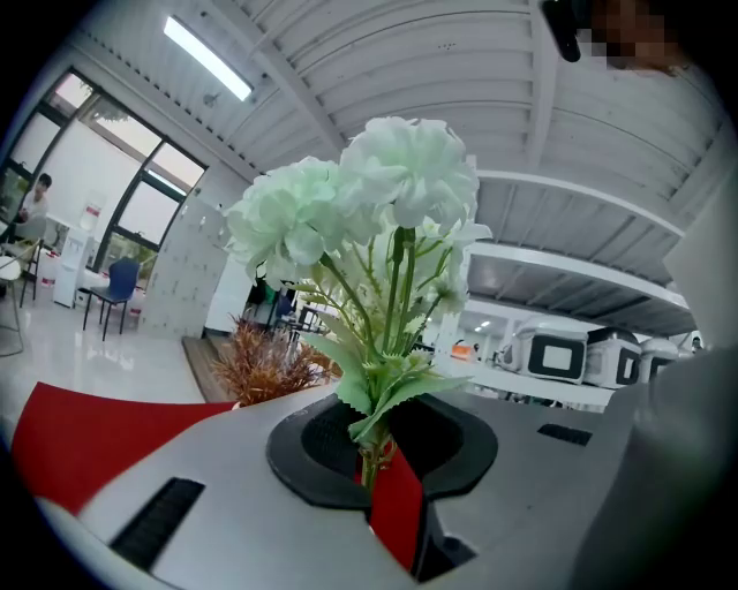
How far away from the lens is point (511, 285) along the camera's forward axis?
73.5cm

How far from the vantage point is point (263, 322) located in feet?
9.335

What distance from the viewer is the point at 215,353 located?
1.542 meters

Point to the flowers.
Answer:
(381, 190)

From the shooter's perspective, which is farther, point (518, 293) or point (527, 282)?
point (518, 293)

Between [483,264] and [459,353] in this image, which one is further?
[459,353]

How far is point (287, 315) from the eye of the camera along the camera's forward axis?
3118 millimetres

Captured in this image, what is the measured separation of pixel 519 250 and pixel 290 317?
3338mm

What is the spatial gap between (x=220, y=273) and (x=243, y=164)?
1849mm

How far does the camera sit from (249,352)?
242mm

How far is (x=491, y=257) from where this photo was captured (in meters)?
0.536

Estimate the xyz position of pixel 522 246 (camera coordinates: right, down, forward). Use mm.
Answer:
(1044, -336, 967)

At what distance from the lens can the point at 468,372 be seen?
0.465 m

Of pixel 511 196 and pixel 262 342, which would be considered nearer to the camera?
pixel 262 342

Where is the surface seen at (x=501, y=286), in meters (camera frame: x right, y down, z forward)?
(0.668, -0.042, 0.787)

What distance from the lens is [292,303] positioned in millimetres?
3270

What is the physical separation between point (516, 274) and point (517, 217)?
1.429ft

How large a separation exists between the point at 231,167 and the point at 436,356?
3.591 metres
